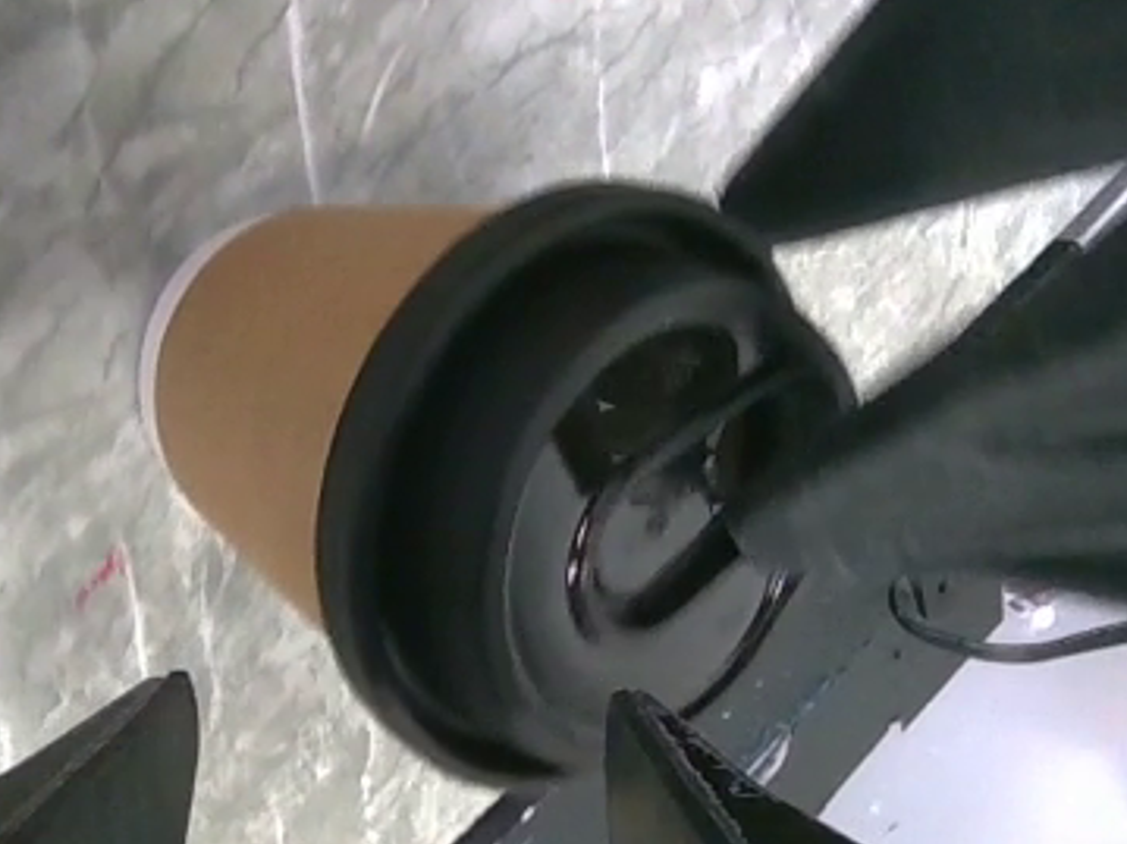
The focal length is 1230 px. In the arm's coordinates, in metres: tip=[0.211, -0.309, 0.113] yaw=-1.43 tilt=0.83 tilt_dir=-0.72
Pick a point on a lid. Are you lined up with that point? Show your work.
Lid: pixel (550, 431)
Going straight down, the gripper lands at: (353, 682)
Error right in the image ~ 0.020 m
Error up in the image ~ 0.033 m
Image right, in the arm's axes = (cos(yaw), sin(yaw)) = (cos(-1.43), sin(-1.43)) = (0.140, -0.990)
Image up, in the arm's axes = (-sin(yaw), cos(yaw)) = (0.990, 0.140)
Move = error right * image right + error up * image up = 0.020 * (0.140, -0.990) + 0.033 * (0.990, 0.140) = (0.035, -0.015) m
Target = tip + move = (0.211, -0.309) + (0.035, -0.015) = (0.246, -0.324) m
Distance to move = sqrt(0.035**2 + (-0.015)**2) = 0.038 m
Lined up (within 0.02 m)? 0.038 >= 0.02, so no
